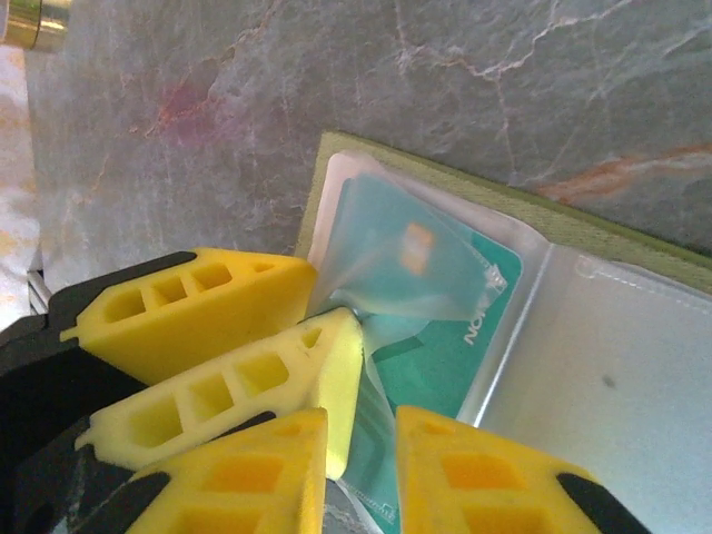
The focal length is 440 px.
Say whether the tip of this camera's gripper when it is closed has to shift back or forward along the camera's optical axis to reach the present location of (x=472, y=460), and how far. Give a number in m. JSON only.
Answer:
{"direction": "back", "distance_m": 0.023}

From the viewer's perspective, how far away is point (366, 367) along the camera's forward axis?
120mm

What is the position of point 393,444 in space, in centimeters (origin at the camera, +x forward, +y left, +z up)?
(11.6, -0.9, -4.8)

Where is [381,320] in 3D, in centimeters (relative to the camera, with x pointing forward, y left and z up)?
(11.5, -0.5, -1.5)

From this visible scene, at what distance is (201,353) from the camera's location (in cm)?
12.2

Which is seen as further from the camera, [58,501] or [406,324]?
[406,324]

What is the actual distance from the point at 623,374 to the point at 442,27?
0.08 meters

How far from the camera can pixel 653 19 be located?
7.3 centimetres

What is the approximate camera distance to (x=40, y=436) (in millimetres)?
103

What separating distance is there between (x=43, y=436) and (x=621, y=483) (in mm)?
126

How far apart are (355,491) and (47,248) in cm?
46.2

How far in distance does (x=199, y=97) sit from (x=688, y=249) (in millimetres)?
181

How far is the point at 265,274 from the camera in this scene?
122mm

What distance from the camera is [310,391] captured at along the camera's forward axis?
92 mm

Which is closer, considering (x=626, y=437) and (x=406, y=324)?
(x=626, y=437)

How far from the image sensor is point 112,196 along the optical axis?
281mm

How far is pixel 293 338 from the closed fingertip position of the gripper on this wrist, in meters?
0.03

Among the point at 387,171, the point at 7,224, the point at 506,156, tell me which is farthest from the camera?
the point at 7,224

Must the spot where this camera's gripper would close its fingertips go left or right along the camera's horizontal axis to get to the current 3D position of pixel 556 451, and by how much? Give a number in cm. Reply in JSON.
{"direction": "right", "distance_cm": 4.0}

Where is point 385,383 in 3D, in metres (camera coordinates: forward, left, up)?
(0.116, -0.007, -0.032)

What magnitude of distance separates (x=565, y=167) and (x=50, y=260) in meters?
0.51

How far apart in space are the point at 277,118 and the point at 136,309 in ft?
0.25

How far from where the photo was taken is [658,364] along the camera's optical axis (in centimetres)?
7.3

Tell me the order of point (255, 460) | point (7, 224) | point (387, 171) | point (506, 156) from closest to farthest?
point (255, 460), point (506, 156), point (387, 171), point (7, 224)

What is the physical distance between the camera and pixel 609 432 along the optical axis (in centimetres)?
8.0

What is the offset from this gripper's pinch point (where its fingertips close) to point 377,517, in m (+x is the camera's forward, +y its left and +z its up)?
(0.030, -0.005, -0.038)

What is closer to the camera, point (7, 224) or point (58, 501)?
point (58, 501)
